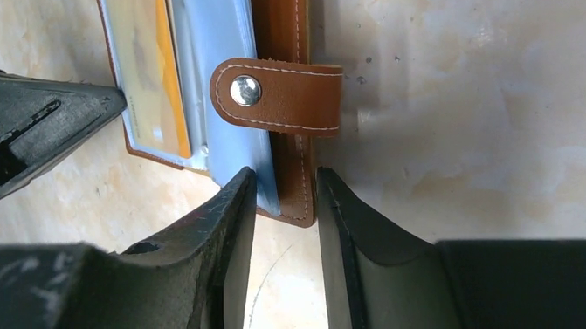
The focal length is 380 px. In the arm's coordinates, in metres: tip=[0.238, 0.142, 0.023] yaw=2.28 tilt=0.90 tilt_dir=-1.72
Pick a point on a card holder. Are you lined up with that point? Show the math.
Card holder: at (293, 111)
Where the gripper would land if lowered vertically: (288, 174)
Offset right in the image ≈ 0.015 m
Offset up in the image ≈ 0.030 m
Image right, in the arm's axes = (cos(yaw), sin(yaw)) = (cos(2.28), sin(2.28)) = (-0.651, 0.759)
Image up, in the arm's axes = (-sin(yaw), cos(yaw)) = (-0.759, -0.651)
Move = offset right × image right + offset up × image up = 0.015 × (-0.651, 0.759) + 0.030 × (-0.759, -0.651) = (-0.033, -0.008) m
Goal = tip + move = (0.238, 0.142) + (-0.033, -0.008) = (0.205, 0.134) m
Distance to move = √((-0.033)² + (-0.008)²) = 0.034 m
Lined up (within 0.02 m)? 0.034 ≥ 0.02, so no
